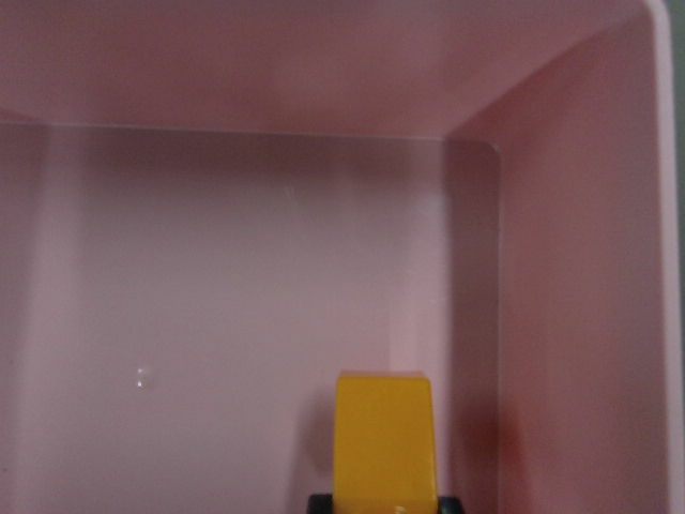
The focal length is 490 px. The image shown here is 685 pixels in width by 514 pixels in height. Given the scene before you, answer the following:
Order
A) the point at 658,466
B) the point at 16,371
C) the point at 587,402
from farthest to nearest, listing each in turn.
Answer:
the point at 16,371 > the point at 587,402 > the point at 658,466

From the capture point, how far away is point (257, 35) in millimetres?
154

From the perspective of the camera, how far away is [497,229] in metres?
0.22

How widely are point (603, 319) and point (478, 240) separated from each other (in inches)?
3.18

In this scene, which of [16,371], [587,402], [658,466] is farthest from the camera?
[16,371]

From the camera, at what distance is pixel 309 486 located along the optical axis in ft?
0.67

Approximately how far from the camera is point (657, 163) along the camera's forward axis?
123 mm

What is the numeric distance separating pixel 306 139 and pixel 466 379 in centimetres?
12.6

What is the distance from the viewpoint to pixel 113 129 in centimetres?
22.2

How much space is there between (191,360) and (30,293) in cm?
7.5

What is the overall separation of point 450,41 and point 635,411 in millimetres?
117

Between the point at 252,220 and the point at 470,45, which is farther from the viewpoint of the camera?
the point at 252,220

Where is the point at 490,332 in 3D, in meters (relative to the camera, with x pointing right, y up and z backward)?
(0.063, -0.033, -0.213)

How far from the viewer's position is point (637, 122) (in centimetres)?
13.1

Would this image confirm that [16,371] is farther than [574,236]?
Yes

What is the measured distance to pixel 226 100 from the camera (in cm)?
19.5

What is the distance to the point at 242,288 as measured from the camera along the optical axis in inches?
8.43

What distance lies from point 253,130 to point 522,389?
0.515ft

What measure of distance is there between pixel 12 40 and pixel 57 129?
0.07m

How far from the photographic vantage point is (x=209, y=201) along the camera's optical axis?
0.22 m

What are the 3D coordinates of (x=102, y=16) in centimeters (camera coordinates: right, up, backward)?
(-7.2, 7.1, -14.7)

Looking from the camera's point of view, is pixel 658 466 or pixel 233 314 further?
pixel 233 314

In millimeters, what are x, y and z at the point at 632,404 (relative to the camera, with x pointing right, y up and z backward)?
(75, -39, -128)
